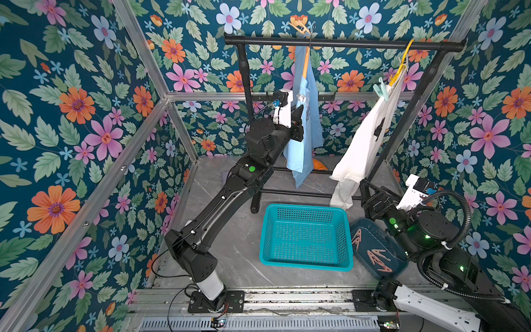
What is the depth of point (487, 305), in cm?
40.4
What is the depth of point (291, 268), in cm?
83.3
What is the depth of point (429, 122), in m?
0.93
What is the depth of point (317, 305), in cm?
74.7
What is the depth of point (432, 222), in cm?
39.4
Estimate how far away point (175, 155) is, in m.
1.08
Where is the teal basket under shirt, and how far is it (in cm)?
(318, 240), 90.2 cm
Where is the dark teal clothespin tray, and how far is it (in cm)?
(372, 243), 89.0 cm
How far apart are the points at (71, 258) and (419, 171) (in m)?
1.37
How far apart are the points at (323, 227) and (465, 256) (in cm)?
55.9
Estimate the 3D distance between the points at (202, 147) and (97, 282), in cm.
77.9
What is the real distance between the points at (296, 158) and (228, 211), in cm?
29.3
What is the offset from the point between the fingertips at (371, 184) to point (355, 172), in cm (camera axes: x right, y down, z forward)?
0.7, -3.5, 14.4
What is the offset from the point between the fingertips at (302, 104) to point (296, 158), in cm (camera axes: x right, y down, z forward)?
-1.3, 15.1, 6.6
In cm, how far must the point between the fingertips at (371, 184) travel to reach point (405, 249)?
19.2
